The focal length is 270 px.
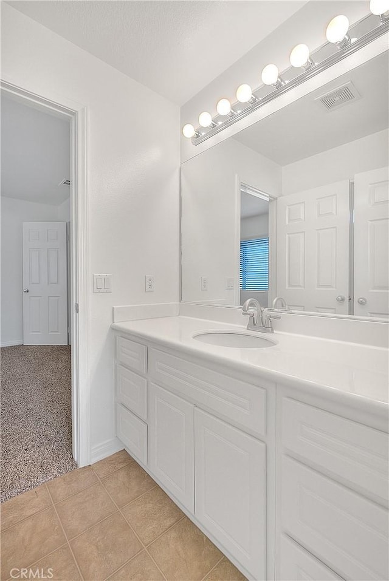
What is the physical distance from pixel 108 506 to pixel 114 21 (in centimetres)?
240

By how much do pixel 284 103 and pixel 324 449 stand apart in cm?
154

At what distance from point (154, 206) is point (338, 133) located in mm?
1147

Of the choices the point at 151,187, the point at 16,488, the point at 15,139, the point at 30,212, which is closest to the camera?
the point at 16,488

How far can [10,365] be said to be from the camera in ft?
11.0

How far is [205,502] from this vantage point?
3.52 feet

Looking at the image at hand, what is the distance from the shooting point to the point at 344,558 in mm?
687

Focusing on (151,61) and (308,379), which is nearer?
(308,379)

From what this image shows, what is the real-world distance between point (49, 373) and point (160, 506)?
92.3 inches

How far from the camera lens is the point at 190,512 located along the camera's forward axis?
1.16 metres

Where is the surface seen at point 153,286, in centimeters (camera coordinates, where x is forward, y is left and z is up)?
(190, 29, 3)

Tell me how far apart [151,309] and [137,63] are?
1.52 meters

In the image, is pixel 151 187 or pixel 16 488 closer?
pixel 16 488

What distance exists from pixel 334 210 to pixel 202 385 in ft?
3.17

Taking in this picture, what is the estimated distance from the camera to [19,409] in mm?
2234

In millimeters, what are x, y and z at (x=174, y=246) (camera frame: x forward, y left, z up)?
(2035, 147, 326)

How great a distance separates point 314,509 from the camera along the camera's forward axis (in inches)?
28.8

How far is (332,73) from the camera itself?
1217 millimetres

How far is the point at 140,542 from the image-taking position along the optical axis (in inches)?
44.3

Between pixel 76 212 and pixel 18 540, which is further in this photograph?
pixel 76 212

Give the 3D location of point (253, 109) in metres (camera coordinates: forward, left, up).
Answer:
(1.51, -0.33, 1.00)

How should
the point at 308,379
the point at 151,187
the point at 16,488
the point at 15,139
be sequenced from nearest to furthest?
the point at 308,379, the point at 16,488, the point at 151,187, the point at 15,139

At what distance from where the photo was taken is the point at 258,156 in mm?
1556
